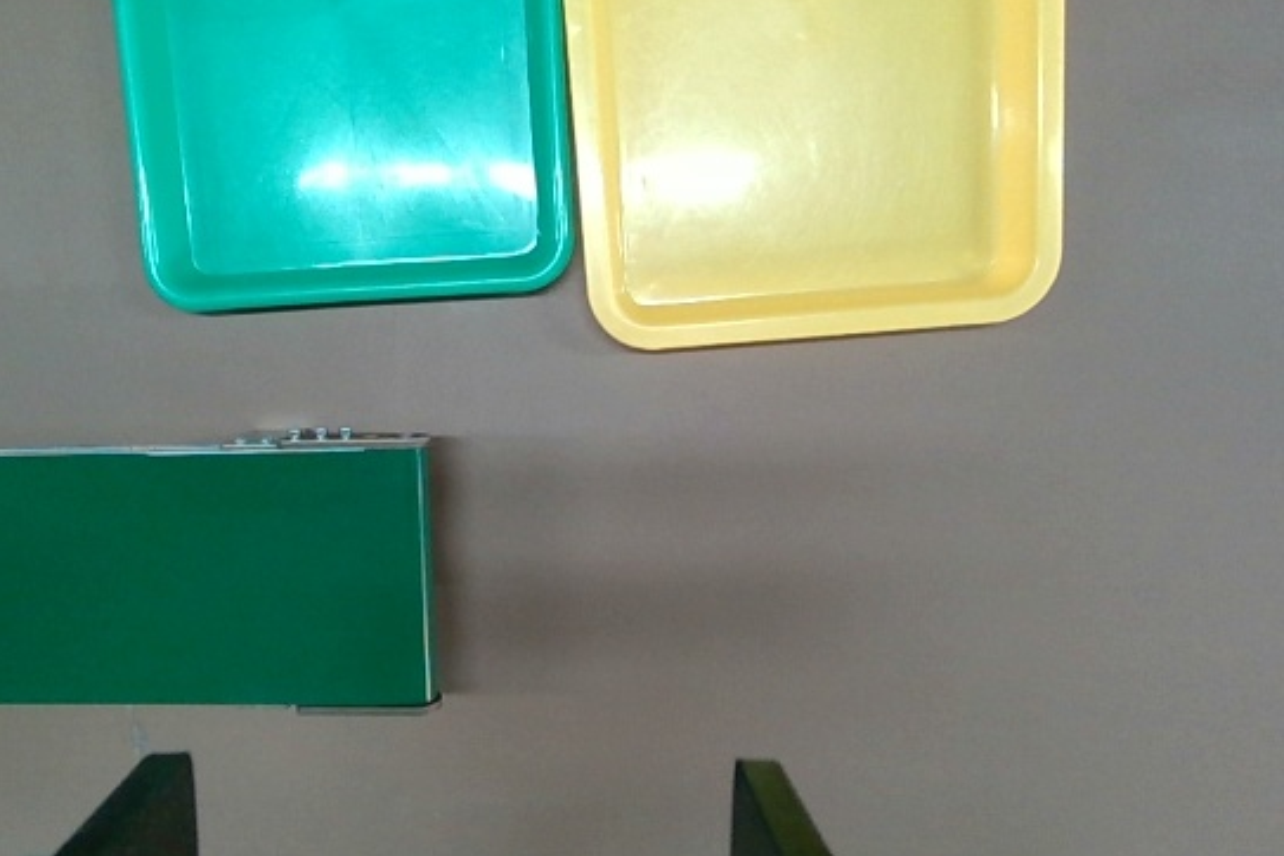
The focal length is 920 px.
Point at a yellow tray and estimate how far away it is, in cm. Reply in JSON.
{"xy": [819, 62], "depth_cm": 51.9}
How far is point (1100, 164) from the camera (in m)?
0.518
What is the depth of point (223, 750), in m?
0.610
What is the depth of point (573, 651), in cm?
58.5
